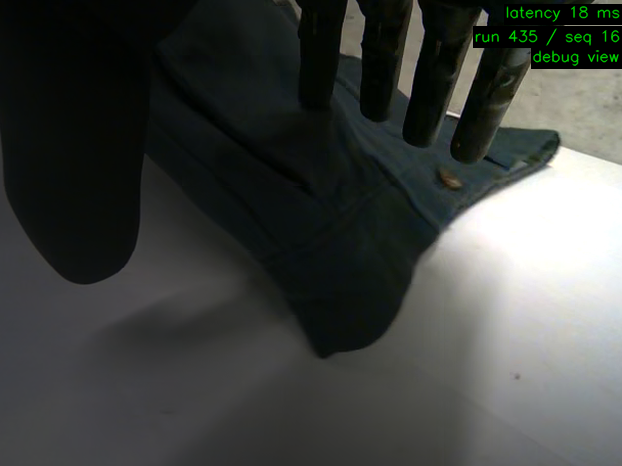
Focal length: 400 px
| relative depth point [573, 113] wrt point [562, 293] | 34.3 cm. |
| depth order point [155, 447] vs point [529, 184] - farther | Point [529, 184]. |
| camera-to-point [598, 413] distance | 13.3 cm. |
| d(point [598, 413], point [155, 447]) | 13.9 cm. |
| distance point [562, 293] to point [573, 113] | 45.5 cm. |
